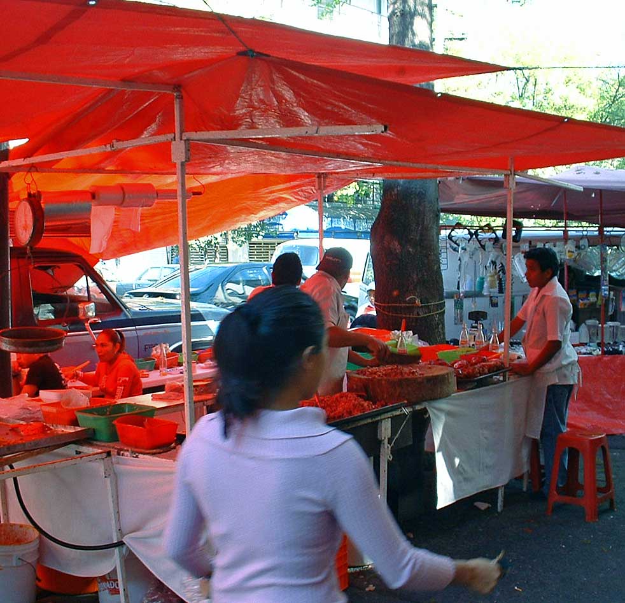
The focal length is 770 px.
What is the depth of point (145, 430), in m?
4.395
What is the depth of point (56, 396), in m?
5.391
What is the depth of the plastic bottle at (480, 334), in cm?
796.5
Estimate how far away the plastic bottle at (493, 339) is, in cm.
752.3
